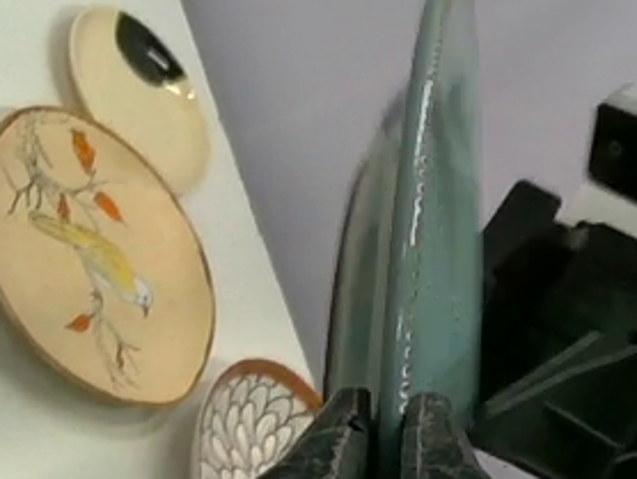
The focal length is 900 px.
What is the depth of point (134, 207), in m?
0.624
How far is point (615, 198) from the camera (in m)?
0.385
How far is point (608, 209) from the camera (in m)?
0.386
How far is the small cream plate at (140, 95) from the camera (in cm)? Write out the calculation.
Actual span ≈ 14.8 cm
Edges: (70, 28), (210, 153)
Apparent span = √((210 − 70)² + (153 − 28)²) = 188 px
Distance = focal length × actual span ÷ apparent span = 900 × 14.8 ÷ 188 = 70.9 cm
